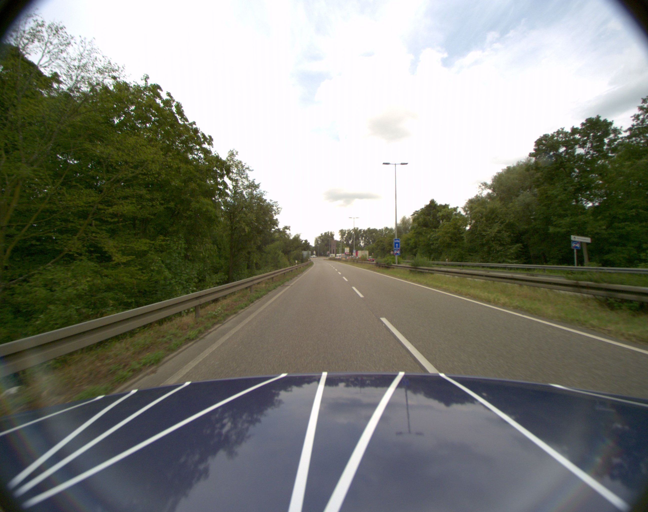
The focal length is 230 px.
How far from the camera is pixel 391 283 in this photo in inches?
501

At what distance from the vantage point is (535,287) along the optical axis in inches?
264

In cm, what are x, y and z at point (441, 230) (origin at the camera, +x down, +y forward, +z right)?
(-549, 4488, 2295)

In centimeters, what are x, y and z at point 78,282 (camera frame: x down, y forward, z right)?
(67, 636, -689)

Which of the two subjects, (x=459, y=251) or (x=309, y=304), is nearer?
(x=309, y=304)

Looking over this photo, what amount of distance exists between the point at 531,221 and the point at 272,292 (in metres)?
41.1

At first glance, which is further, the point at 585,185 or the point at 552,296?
the point at 585,185

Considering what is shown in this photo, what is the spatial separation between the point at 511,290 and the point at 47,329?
13.4 metres

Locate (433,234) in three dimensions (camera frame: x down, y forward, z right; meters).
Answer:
(-4.85, 46.73, 22.21)

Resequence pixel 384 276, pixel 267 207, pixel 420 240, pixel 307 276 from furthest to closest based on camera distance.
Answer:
pixel 420 240
pixel 307 276
pixel 267 207
pixel 384 276

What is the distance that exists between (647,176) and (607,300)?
30260mm

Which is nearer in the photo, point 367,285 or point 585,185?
point 367,285

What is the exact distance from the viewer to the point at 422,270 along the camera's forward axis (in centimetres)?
1444

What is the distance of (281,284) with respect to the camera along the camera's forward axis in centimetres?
1343

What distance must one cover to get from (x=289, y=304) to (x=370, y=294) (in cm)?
351

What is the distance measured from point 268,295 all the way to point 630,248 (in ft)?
107

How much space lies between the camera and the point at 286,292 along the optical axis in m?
11.2

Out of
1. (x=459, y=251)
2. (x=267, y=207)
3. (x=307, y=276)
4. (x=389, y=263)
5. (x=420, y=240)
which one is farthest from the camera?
(x=420, y=240)

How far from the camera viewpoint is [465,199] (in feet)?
137

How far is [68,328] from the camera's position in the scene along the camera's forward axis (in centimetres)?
549

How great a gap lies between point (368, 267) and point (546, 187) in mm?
26093

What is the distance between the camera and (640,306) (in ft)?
14.7

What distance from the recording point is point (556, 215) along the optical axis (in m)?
25.7
